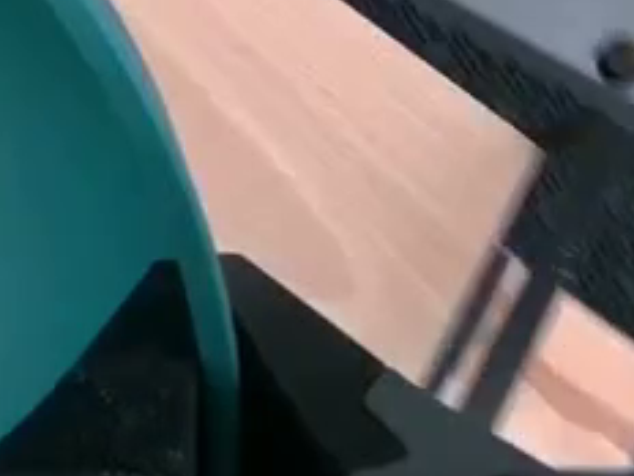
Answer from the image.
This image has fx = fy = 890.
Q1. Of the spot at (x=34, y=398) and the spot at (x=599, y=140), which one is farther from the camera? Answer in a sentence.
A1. Of the spot at (x=599, y=140) and the spot at (x=34, y=398), the camera is farther from the spot at (x=599, y=140).

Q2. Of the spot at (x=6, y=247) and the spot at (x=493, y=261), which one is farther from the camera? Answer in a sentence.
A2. Of the spot at (x=493, y=261) and the spot at (x=6, y=247), the camera is farther from the spot at (x=493, y=261).

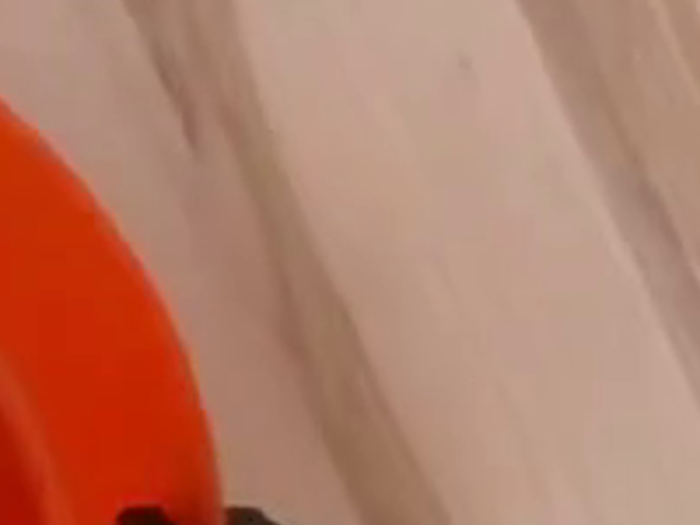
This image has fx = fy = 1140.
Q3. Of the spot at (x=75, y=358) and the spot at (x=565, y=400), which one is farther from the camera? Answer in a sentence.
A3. Of the spot at (x=565, y=400) and the spot at (x=75, y=358), the camera is farther from the spot at (x=565, y=400).

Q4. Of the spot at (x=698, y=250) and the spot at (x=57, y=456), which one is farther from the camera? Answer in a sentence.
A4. Of the spot at (x=57, y=456) and the spot at (x=698, y=250), the camera is farther from the spot at (x=698, y=250).

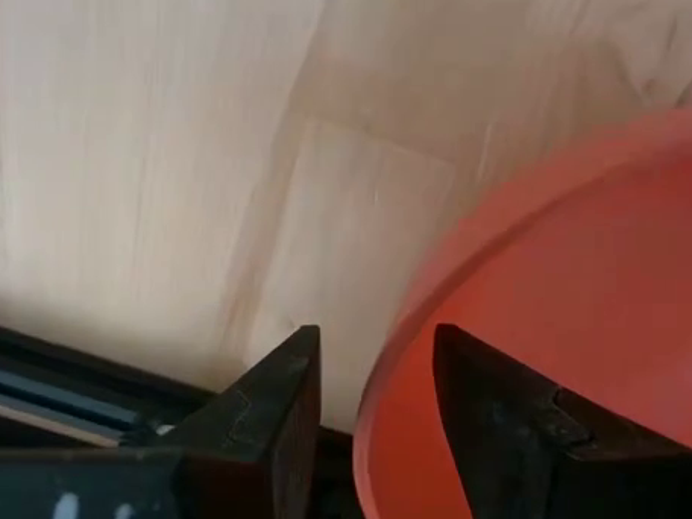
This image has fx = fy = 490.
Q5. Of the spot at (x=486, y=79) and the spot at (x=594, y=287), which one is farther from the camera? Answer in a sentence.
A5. Of the spot at (x=594, y=287) and the spot at (x=486, y=79), the camera is farther from the spot at (x=594, y=287).

